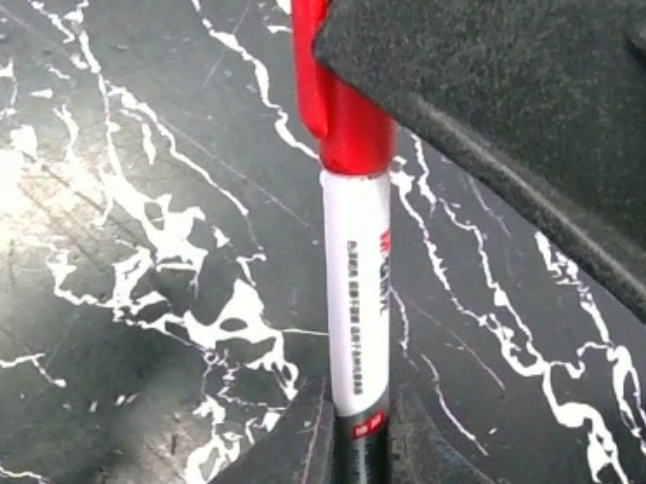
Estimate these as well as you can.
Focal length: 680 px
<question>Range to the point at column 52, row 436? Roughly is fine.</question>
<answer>The point at column 52, row 436 is at a depth of 19 cm.</answer>
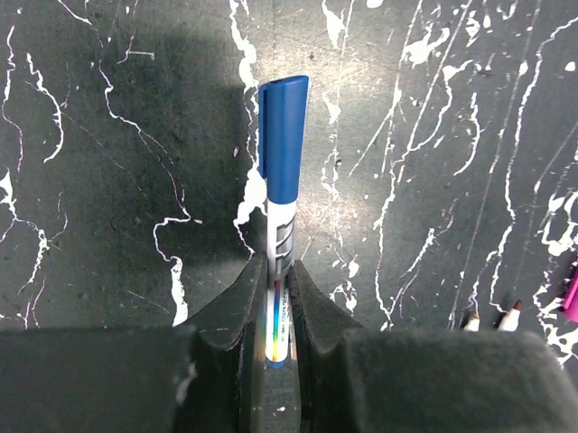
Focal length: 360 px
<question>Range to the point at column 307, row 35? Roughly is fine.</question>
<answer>The point at column 307, row 35 is at a depth of 15 cm.</answer>
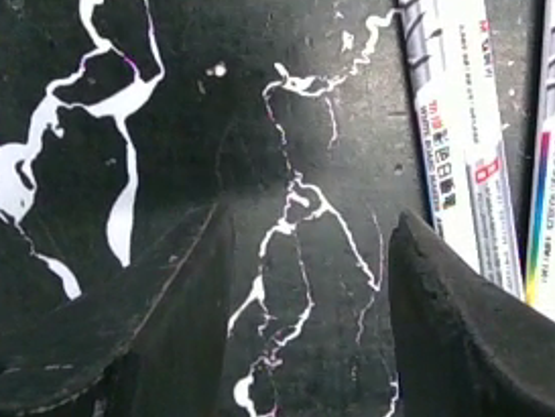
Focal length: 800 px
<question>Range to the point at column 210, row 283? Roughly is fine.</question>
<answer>The point at column 210, row 283 is at a depth of 12 cm.</answer>
